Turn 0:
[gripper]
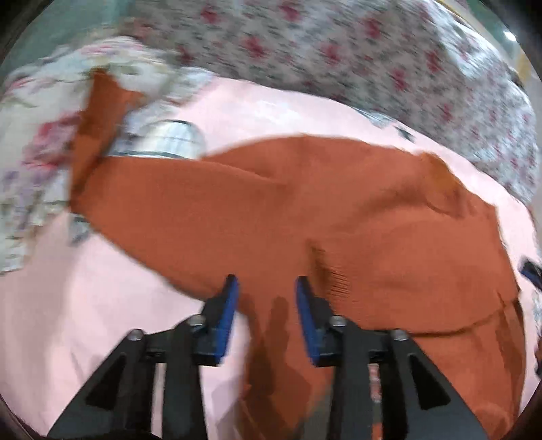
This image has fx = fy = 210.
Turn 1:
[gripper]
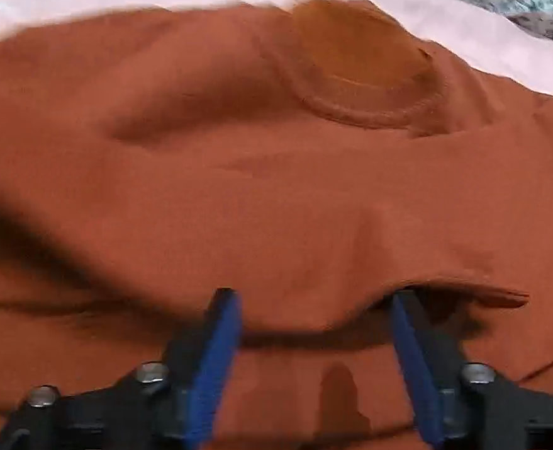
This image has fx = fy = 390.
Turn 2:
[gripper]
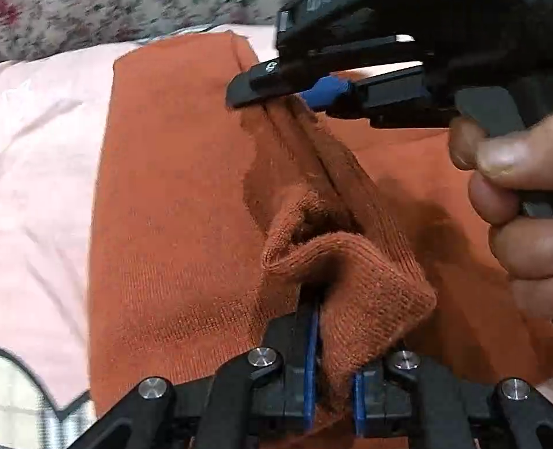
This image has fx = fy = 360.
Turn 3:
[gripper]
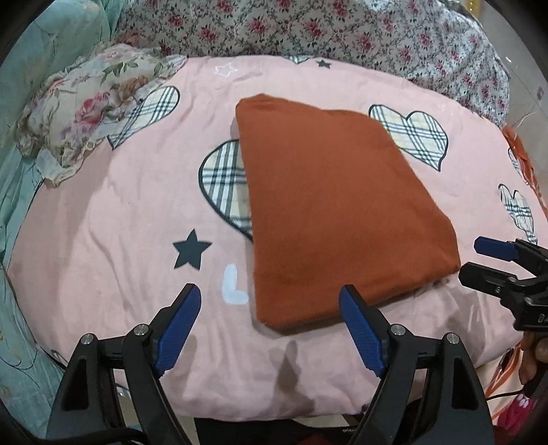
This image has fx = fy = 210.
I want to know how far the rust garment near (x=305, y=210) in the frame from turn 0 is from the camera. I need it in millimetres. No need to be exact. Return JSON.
{"answer_mm": 188}

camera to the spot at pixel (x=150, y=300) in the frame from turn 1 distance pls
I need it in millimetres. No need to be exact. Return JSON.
{"answer_mm": 129}

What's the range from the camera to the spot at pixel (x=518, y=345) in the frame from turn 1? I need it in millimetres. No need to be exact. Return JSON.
{"answer_mm": 176}

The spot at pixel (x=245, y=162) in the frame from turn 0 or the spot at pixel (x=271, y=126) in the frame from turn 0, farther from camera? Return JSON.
{"answer": "spot at pixel (x=271, y=126) in the frame from turn 0"}

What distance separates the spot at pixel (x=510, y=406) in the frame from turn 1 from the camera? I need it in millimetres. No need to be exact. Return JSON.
{"answer_mm": 61}

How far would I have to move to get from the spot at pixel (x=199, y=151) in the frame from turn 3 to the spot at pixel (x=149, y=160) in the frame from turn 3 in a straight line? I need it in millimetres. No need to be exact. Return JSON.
{"answer_mm": 83}

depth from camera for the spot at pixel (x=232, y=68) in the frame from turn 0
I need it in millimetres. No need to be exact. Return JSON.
{"answer_mm": 299}

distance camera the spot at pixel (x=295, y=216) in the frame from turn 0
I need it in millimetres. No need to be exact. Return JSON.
{"answer_mm": 183}

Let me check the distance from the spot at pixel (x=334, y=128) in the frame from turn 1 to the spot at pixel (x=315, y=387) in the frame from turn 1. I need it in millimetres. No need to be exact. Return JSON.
{"answer_mm": 138}

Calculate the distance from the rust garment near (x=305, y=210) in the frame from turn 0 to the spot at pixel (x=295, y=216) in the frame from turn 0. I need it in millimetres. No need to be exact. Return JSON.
{"answer_mm": 13}

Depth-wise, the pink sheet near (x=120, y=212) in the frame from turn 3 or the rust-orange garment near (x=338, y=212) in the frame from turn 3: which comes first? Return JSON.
{"answer": "rust-orange garment"}

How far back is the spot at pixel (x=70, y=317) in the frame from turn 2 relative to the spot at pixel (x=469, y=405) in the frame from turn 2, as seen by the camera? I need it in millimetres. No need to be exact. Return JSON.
{"answer_mm": 121}

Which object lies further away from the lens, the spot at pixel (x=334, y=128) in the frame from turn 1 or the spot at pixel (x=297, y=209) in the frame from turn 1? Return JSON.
{"answer": "spot at pixel (x=334, y=128) in the frame from turn 1"}

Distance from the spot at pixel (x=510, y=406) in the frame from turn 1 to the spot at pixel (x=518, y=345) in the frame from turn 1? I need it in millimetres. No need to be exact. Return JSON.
{"answer_mm": 147}

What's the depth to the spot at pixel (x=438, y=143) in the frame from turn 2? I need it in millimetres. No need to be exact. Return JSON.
{"answer_mm": 219}

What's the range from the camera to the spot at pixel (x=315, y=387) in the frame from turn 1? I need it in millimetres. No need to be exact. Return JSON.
{"answer_mm": 144}

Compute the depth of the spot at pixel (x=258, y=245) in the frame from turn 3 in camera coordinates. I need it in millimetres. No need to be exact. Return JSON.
{"answer_mm": 180}

